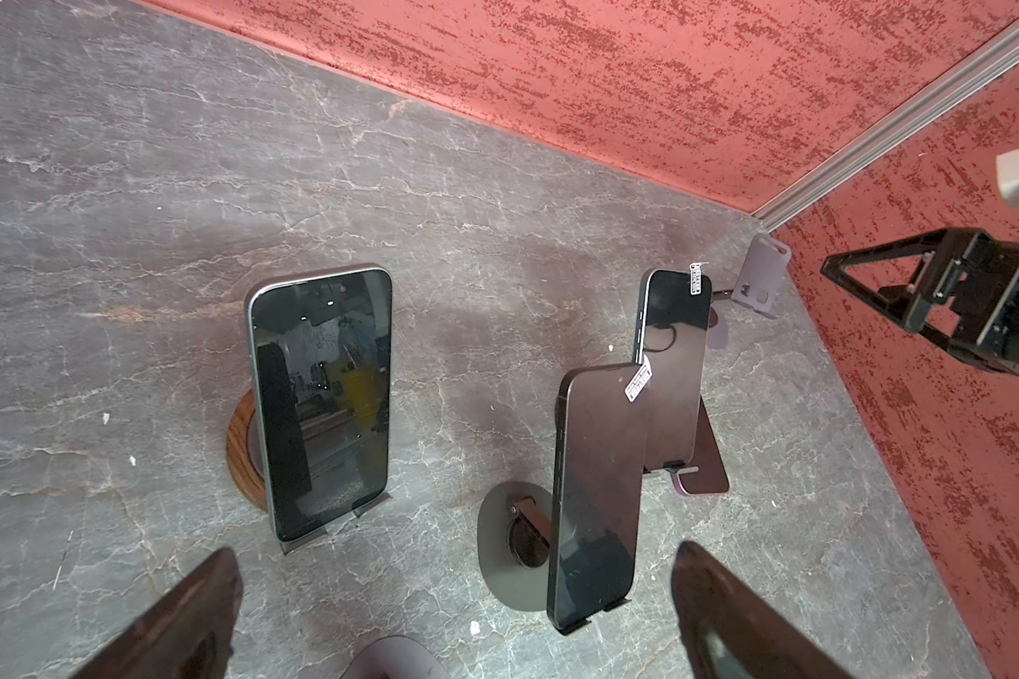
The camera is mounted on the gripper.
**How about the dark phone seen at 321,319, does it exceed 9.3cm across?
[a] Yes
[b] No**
b

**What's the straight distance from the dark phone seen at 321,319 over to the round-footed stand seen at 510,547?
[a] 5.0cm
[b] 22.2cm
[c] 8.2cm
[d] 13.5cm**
b

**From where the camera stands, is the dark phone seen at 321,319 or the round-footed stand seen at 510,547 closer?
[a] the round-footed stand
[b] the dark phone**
b

